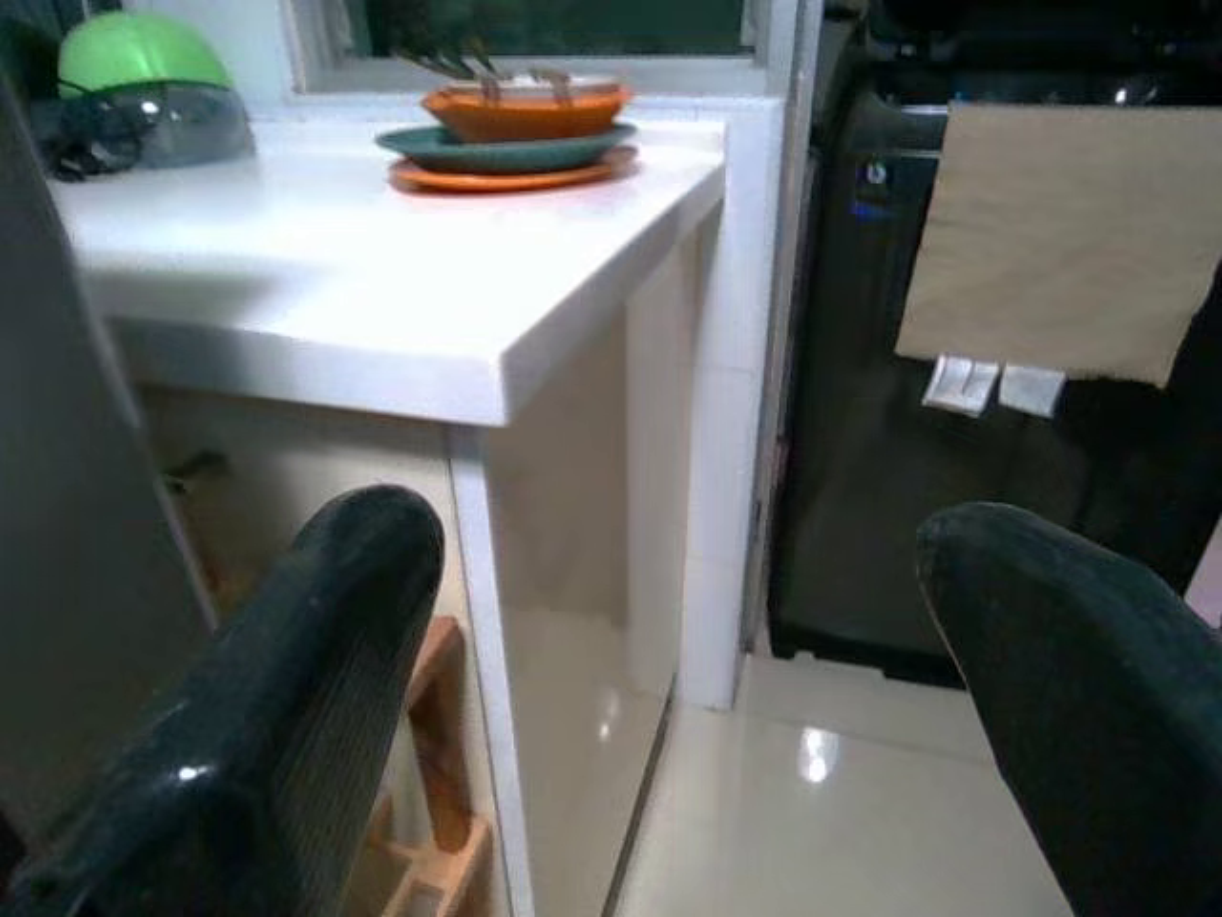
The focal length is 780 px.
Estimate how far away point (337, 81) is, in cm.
90.2
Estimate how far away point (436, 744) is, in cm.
45.9
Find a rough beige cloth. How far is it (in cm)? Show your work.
Pixel: (1070, 230)
Opposite edges: (1053, 367), (1077, 107)
Apparent size = √((1077 − 1053)² + (367 − 107)²) = 261 px
Physical size ≈ 27.7 cm
Depth = focal length × physical size / apparent size = 780 × 27.7 / 261 = 82.8 cm
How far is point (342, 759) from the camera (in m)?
0.07
